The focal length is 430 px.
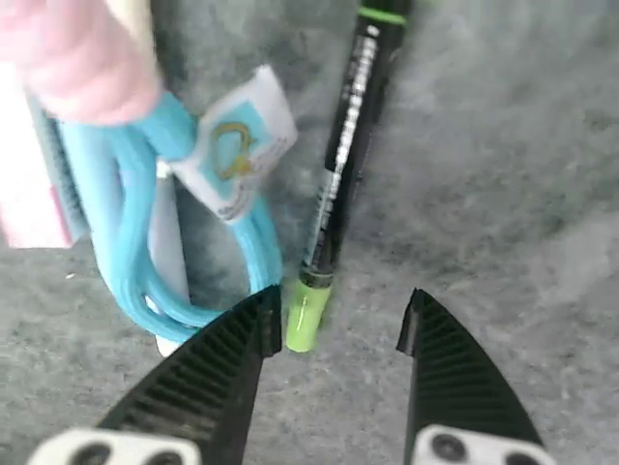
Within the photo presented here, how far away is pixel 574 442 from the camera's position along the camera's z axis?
0.160 metres

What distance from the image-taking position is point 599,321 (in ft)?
0.443

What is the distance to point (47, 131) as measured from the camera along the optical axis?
108 mm

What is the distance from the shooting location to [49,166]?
0.110m

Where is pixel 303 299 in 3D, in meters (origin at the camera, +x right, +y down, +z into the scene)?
(-0.005, 0.020, 0.131)

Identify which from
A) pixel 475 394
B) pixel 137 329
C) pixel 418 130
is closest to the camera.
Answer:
pixel 475 394

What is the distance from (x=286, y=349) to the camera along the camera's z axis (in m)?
0.148

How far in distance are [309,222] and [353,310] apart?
0.034 metres

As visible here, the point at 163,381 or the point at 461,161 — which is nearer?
the point at 163,381

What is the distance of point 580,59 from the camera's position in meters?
0.104

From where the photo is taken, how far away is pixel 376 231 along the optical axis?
126mm

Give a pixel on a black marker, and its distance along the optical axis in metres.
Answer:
[338,174], 0.115 metres

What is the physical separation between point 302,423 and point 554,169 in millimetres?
122

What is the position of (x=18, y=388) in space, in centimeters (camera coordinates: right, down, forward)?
(-11.4, 5.9, 16.5)

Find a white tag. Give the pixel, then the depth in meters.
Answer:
(237, 156), 0.094 meters

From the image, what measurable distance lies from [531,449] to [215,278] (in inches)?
3.75

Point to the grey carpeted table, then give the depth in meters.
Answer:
(503, 174), 0.117 meters

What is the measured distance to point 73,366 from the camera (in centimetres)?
15.8

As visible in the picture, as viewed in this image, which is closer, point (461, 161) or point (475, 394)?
point (475, 394)
